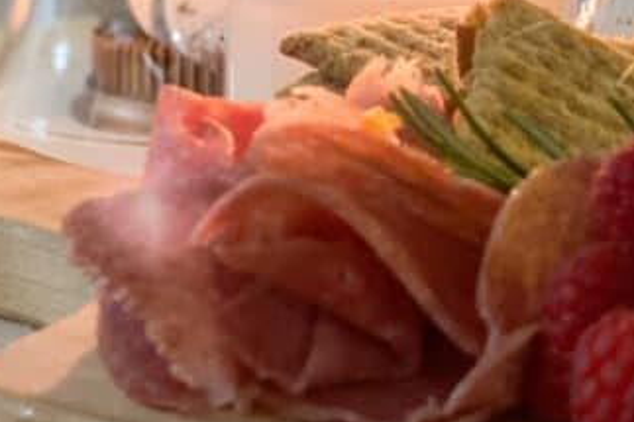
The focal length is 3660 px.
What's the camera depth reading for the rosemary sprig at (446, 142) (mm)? 581 mm.
